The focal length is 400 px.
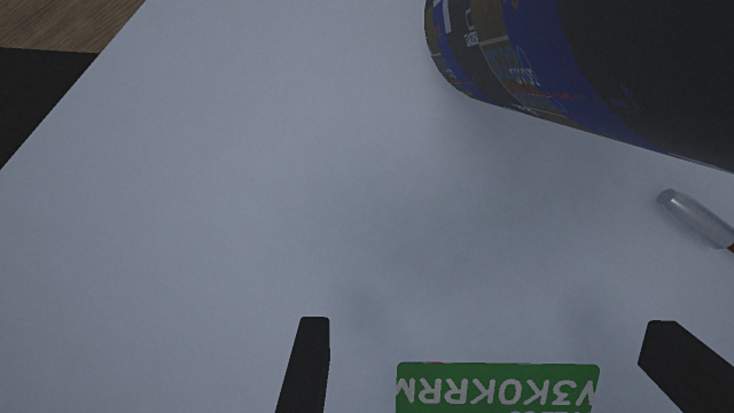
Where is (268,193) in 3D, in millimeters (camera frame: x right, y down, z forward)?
(-36, -5, 147)

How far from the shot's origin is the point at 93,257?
15.7 centimetres

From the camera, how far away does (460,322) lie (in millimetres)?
164

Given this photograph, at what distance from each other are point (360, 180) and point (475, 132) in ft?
0.14

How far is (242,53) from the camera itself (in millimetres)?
132

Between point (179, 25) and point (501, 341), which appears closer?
point (179, 25)

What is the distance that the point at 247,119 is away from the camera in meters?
0.14

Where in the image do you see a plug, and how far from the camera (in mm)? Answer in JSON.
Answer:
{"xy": [696, 219], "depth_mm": 137}

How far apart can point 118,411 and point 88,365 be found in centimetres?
2.7

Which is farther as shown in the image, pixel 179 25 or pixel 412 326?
pixel 412 326

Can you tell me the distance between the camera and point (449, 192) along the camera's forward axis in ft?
0.48

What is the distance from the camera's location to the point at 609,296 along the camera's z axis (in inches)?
6.25

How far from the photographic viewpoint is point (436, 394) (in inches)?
6.87

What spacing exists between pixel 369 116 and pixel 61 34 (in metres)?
1.16

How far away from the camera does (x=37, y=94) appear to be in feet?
1.61

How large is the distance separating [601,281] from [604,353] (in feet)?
0.12

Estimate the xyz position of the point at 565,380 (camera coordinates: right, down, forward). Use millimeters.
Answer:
(85, 74, 171)

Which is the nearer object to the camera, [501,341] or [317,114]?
[317,114]
